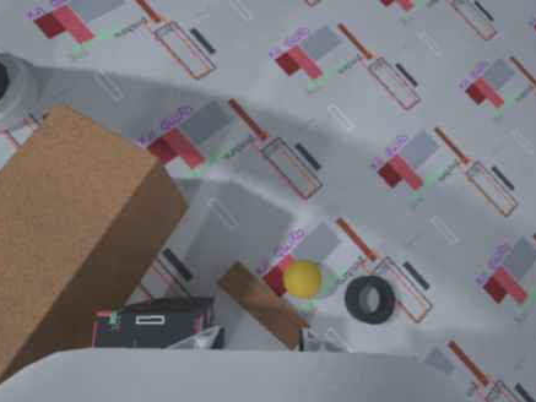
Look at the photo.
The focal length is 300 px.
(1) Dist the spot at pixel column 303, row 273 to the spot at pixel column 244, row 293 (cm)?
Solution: 6.5 cm
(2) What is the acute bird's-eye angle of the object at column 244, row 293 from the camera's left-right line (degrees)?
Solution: 42°
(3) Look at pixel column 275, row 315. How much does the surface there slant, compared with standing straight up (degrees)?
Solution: 90°
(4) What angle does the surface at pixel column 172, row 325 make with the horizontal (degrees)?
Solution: 0°
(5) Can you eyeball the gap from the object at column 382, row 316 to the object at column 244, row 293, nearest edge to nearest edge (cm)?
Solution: 4.5 cm
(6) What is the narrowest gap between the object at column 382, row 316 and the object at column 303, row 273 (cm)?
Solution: 3.5 cm
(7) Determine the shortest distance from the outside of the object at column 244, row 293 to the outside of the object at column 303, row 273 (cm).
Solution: 1.2 cm
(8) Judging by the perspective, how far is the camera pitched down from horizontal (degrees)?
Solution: 74°
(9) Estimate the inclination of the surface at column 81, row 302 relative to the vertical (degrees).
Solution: 0°
